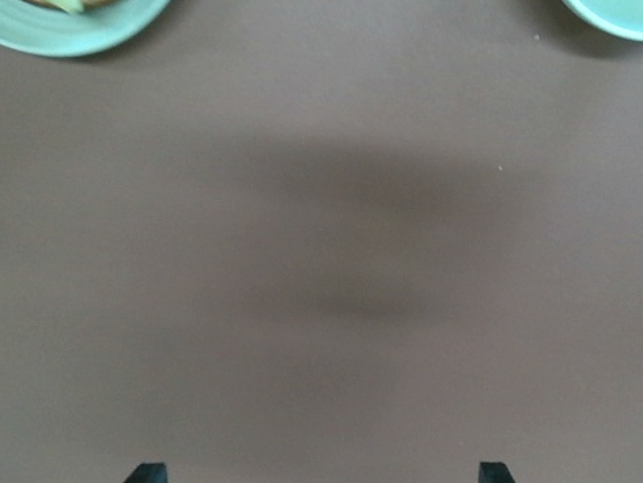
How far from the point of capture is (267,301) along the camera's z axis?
0.394 m

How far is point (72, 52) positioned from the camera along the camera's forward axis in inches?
13.44

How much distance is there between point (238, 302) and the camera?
0.397m

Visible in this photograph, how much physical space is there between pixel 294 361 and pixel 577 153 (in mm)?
252

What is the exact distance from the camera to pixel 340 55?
340 millimetres

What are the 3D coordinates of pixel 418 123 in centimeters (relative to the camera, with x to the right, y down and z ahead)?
(6.3, -7.7, 34.6)

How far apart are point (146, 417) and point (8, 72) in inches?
10.74

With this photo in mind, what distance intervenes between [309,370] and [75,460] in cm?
23.0

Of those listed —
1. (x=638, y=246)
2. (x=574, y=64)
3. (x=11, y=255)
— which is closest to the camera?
(x=574, y=64)

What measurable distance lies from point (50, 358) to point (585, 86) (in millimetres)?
442

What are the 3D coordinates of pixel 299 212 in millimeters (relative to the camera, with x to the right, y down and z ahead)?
(-15, -19, 372)

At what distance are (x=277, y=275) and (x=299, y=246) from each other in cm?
2.8

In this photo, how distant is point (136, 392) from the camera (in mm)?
432

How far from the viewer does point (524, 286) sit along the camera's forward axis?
14.55 inches

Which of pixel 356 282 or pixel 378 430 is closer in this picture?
pixel 356 282

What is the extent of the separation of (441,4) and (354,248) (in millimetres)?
165

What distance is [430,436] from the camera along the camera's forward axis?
41.4 cm

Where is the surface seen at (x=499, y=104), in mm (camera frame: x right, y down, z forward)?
(115, -88, 337)

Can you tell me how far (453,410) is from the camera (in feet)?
1.327

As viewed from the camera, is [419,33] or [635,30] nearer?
[635,30]

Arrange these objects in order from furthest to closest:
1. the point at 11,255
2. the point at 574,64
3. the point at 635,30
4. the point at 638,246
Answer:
the point at 11,255
the point at 638,246
the point at 574,64
the point at 635,30

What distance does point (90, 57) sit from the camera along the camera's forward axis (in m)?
0.359

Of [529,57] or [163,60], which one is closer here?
[529,57]
